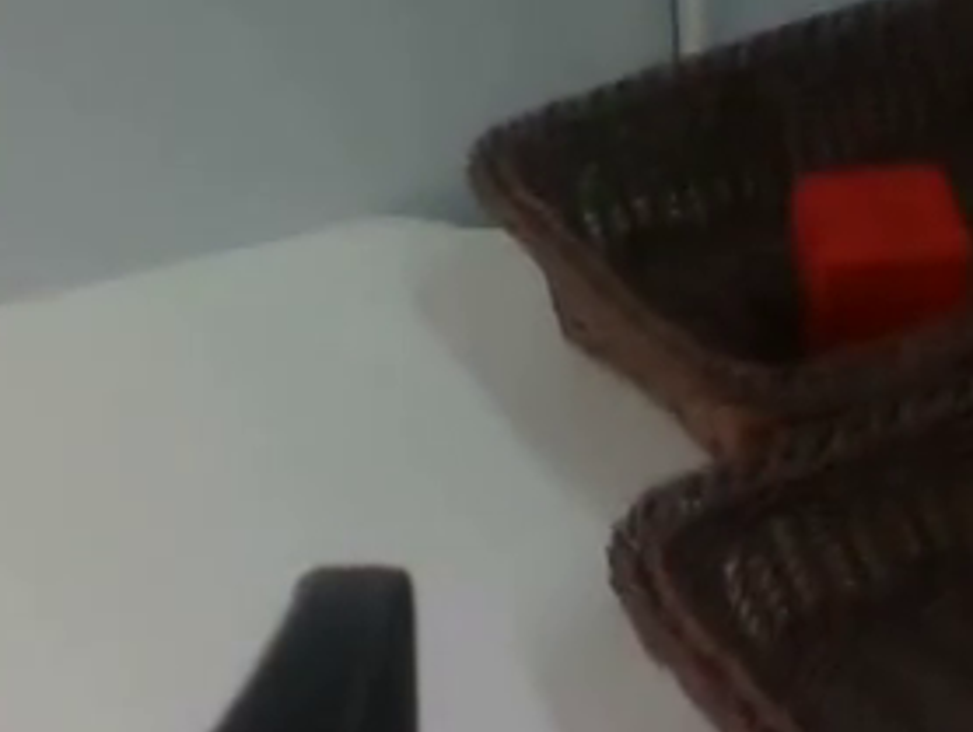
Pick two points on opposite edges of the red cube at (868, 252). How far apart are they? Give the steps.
Actual span ≈ 5.6 cm
Edges: (799, 263), (972, 238)
Span in the image = √((972 - 799)² + (263 - 238)²) = 175 px
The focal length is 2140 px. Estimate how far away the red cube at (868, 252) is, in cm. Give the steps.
Distance from the camera = focal length · actual span / span in the image = 2140 · 5.6 / 175 = 68.5 cm
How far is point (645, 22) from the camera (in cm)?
84.8
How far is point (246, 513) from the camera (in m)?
0.71
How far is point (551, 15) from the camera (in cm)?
83.3
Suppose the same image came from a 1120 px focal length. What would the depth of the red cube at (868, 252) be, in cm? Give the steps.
Distance from the camera = focal length · actual span / span in the image = 1120 · 5.6 / 175 = 35.8 cm
